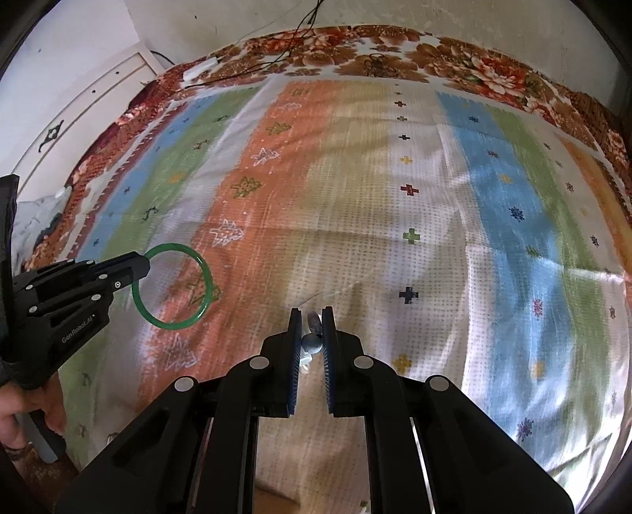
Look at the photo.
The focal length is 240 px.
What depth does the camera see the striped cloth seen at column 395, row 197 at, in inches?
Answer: About 9.3 inches from the camera.
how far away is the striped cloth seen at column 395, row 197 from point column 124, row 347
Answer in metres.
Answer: 0.334 metres
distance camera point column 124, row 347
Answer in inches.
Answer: 7.5 inches.
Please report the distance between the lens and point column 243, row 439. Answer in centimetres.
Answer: The camera is 4.2 centimetres from point column 243, row 439.
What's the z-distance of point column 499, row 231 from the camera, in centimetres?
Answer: 19.9 centimetres from the camera.
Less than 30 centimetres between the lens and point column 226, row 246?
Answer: Yes
